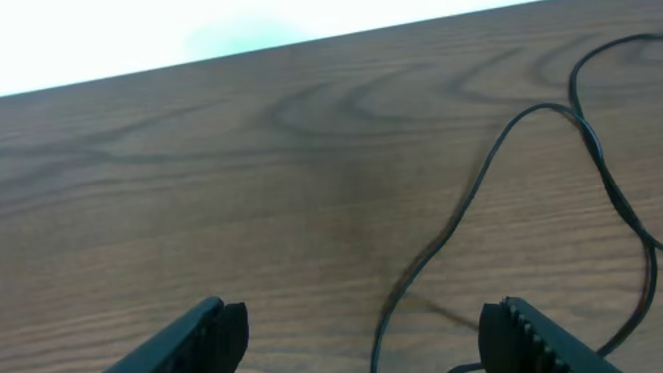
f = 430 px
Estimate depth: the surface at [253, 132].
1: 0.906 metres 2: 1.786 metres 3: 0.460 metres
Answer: 3
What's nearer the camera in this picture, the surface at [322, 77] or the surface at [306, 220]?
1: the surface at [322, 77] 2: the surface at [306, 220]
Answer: 2
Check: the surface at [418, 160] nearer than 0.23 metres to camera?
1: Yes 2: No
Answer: 2
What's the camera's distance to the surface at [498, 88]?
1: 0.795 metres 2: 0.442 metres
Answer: 2
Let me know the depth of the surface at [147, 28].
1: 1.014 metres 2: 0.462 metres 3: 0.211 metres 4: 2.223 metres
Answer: 2
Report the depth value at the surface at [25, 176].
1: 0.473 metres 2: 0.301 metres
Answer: 1
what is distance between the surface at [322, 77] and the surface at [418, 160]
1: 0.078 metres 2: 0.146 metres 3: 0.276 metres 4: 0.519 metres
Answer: 2
